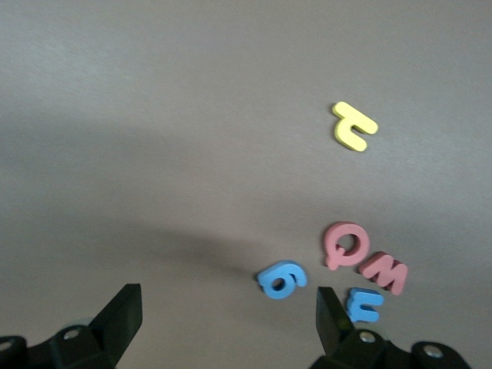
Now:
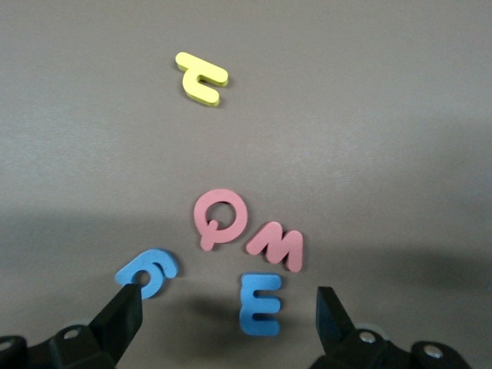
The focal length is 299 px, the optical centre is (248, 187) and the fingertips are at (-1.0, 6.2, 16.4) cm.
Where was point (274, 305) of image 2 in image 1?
[374, 316]
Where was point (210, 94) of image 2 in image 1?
[359, 144]
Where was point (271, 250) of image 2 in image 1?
[381, 276]
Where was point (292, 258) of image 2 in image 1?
[396, 284]
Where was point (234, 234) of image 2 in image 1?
[355, 260]
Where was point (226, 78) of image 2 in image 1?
[375, 130]
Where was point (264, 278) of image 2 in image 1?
[371, 296]
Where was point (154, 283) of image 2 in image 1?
[288, 289]
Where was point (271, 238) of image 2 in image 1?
[383, 267]
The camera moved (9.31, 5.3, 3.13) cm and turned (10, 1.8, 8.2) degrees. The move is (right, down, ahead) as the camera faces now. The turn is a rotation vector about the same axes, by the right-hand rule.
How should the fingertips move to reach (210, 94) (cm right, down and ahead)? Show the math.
Match in image 1: (359, 144)
Lens distortion: small
Corrected for the turn = (359, 144) rotated by (-10, -1.8, -8.2) degrees = (344, 182)
Parallax in x = 344 - 210 = 134 px
Pixels from centre = 344 - 248 = 96 px
Depth = (focal length * move right - pixels from centre * move ahead) / parallax = (299 * 9.31 - 96 * 3.13) / 134 = (2783.69 - 300.48) / 134 = 2483.21 / 134 = 18.5 cm
Right of the camera = (x - centre x) * depth / focal length = (210 - 248) * 18.5 / 299 = -2.4 cm
Down from the camera = (y - centre y) * depth / focal length = (94 - 187) * 18.5 / 299 = -5.8 cm
From the fingertips = (right, down, depth) - fingertips = (-2.4, -5.8, 18.5) - (-1.0, 6.2, 16.4) = (-1.4, -12.0, 2.1) cm
If I closed now, would that point be between the fingertips? no
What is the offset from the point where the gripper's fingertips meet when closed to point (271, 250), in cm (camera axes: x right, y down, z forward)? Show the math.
Match in image 1: (381, 276)
Lens distortion: small
Corrected for the turn = (381, 276) rotated by (-10, -1.8, -8.2) degrees = (394, 314)
Parallax in x = 394 - 271 = 123 px
Pixels from centre = 394 - 248 = 146 px
Depth = (focal length * move right - pixels from centre * move ahead) / parallax = (299 * 9.31 - 146 * 3.13) / 123 = (2783.69 - 456.98) / 123 = 2326.71 / 123 = 18.9 cm
Right of the camera = (x - centre x) * depth / focal length = (271 - 248) * 18.9 / 299 = 1.5 cm
Down from the camera = (y - centre y) * depth / focal length = (250 - 187) * 18.9 / 299 = 4.0 cm
From the fingertips = (right, down, depth) - fingertips = (1.5, 4.0, 18.9) - (-1.0, 6.2, 16.4) = (2.5, -2.2, 2.5) cm
If I closed now, would that point be between the fingertips? no
